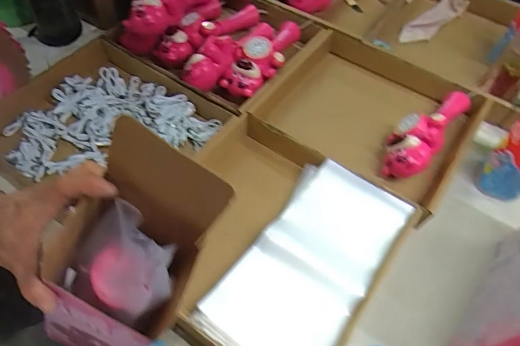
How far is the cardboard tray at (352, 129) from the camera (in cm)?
77.9
